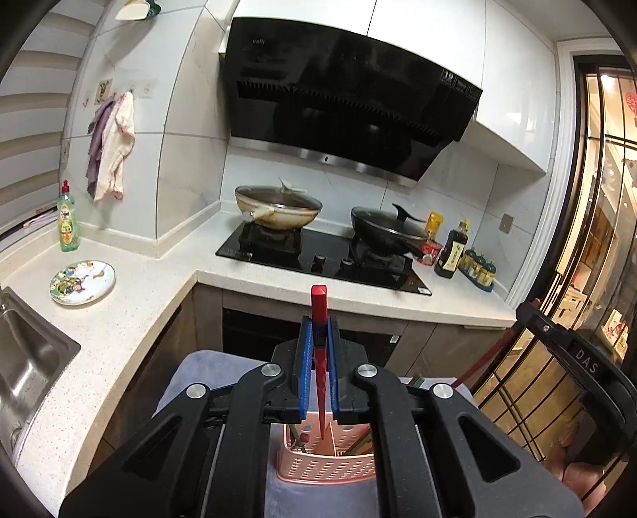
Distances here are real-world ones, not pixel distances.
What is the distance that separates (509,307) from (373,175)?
926 millimetres

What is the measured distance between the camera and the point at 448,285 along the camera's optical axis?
0.959 meters

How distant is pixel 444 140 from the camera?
80.0 cm

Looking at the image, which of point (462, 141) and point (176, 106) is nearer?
point (176, 106)

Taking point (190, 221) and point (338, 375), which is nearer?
point (338, 375)

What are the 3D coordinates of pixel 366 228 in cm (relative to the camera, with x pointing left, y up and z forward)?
(-16.8, 10.6, 85.9)

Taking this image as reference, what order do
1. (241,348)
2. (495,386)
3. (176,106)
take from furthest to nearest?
1. (495,386)
2. (241,348)
3. (176,106)

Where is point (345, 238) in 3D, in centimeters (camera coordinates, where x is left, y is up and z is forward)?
(-12.5, 9.3, 114.9)

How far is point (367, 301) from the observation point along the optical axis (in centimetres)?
69.6

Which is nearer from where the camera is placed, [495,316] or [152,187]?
[152,187]

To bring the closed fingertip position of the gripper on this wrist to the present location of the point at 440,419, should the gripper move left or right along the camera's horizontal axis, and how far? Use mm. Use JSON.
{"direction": "right", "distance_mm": 35}

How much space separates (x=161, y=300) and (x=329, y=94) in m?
0.807

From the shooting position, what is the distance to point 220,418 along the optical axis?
0.206ft

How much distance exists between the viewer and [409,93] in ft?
2.113

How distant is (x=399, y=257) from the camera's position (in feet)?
3.356

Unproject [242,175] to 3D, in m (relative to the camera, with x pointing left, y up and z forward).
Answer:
(0.368, 0.398, 1.082)

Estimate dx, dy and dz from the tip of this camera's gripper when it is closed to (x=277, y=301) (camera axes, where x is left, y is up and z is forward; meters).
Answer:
(0.118, -0.088, 0.553)

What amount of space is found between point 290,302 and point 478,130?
3.140 ft

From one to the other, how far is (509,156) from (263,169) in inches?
47.20

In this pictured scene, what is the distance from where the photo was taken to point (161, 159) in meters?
0.511

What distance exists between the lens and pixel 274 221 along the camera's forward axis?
764 millimetres

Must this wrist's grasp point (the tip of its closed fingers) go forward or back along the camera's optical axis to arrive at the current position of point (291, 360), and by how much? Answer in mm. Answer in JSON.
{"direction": "back", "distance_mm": 40}

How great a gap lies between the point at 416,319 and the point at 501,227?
825mm

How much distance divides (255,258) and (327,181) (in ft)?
1.856

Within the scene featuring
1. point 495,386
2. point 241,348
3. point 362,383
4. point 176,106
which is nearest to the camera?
point 362,383

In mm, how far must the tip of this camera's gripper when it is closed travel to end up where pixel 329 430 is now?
241

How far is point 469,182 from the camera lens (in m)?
1.131
